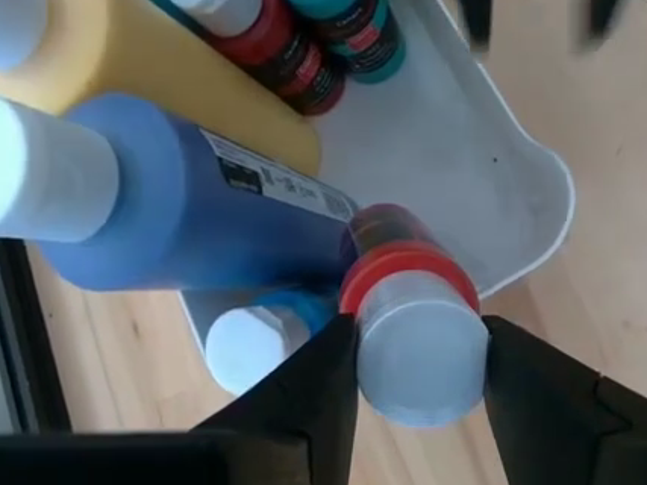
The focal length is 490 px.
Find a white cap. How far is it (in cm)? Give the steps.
Position in the image: (28, 173)
Edges: (14, 236), (40, 113)
Span in the image = sqrt((40 - 14)^2 + (236 - 113)^2) = 126 px
Real span ≈ 2.6 cm
Distance from the camera = focal length * real span / span in the image = 490 * 2.6 / 126 = 10.1 cm
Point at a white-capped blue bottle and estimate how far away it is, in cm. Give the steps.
Position in the image: (152, 206)
Edges: (142, 100), (144, 288)
Span in the image = sqrt((144 - 142)^2 + (288 - 100)^2) = 188 px
Real span ≈ 4.6 cm
Distance from the camera = focal length * real span / span in the image = 490 * 4.6 / 188 = 12.0 cm
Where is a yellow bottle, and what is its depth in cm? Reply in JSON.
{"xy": [64, 40], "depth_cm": 12.3}
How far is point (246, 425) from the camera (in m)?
0.061
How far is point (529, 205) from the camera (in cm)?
22.4
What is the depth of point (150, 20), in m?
0.139
